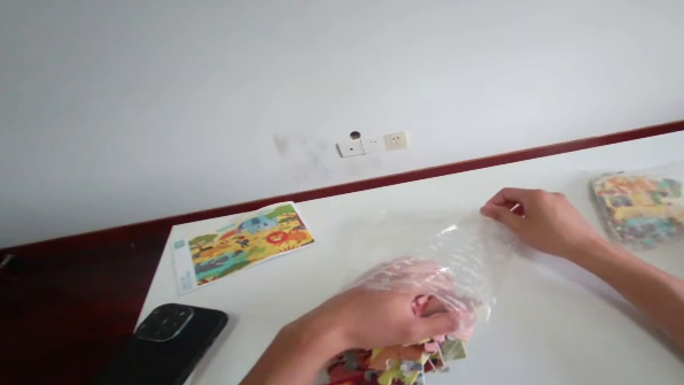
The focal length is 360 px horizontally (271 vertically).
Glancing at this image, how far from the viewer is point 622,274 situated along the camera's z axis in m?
0.27

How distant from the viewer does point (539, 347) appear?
28.5cm

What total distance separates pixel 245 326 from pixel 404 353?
0.620 ft

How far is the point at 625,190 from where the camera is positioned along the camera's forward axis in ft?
1.26

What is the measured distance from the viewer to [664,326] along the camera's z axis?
0.24 meters

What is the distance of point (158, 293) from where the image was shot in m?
0.48

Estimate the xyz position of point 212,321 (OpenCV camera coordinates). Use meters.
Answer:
(-0.124, 0.168, 0.367)

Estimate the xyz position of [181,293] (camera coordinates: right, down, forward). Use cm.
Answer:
(-19.0, 16.5, 46.8)

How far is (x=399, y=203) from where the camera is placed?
1.570 ft

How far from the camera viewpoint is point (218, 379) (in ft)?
1.15

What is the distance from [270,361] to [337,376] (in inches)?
3.29

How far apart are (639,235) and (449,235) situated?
0.21 meters

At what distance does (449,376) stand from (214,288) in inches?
12.00

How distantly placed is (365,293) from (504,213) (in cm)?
19.6

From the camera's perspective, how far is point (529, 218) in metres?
0.34

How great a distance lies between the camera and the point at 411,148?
140.1cm

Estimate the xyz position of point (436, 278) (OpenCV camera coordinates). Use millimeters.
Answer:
(84, 100, 297)

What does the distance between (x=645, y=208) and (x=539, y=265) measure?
15.4 cm
